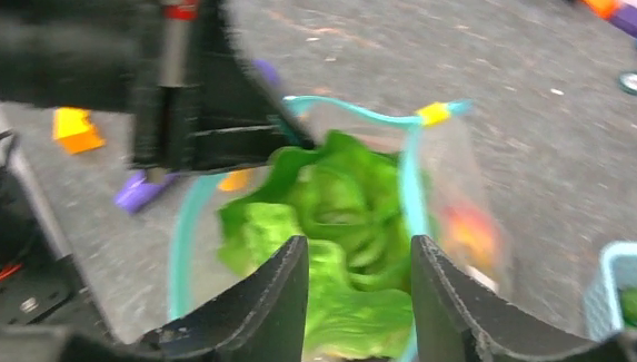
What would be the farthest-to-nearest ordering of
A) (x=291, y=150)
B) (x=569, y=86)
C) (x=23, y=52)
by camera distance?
(x=569, y=86) → (x=291, y=150) → (x=23, y=52)

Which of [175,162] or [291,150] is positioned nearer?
[175,162]

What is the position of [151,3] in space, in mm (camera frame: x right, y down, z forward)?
(-63, -67, 189)

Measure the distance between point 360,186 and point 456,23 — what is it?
47.0cm

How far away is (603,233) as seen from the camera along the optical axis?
0.458 m

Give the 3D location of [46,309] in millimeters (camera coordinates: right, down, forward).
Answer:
(-262, 124, 488)

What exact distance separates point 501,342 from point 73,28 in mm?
196

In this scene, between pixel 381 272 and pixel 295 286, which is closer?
pixel 295 286

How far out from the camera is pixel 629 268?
37.5 cm

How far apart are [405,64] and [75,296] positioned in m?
0.458

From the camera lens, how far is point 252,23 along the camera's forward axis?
0.691 m

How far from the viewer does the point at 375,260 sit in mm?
238

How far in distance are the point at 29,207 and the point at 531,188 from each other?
1.800 ft

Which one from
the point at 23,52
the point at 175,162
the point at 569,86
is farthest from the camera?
the point at 569,86

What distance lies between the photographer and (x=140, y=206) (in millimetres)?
546

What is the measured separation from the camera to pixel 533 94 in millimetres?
562

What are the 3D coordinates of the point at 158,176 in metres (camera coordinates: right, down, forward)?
(-0.073, -0.002, 0.228)

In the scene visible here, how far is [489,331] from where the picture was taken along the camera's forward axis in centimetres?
7.3

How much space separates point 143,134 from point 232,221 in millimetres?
71

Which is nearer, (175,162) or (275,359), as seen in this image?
(275,359)

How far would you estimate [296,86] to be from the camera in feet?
2.029

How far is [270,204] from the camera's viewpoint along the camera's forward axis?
0.834ft
